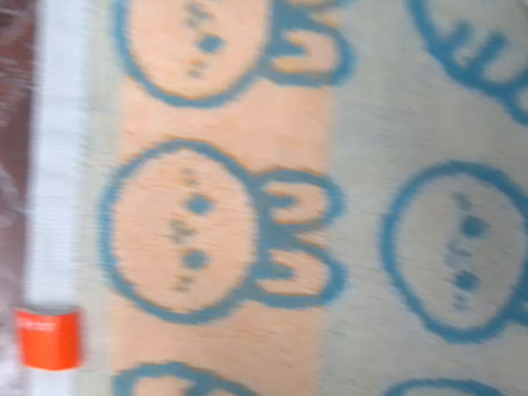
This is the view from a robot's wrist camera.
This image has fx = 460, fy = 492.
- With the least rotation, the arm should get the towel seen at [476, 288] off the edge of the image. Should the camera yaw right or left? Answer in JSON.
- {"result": "left"}
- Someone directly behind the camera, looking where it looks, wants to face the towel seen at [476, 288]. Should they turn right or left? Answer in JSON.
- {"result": "right"}
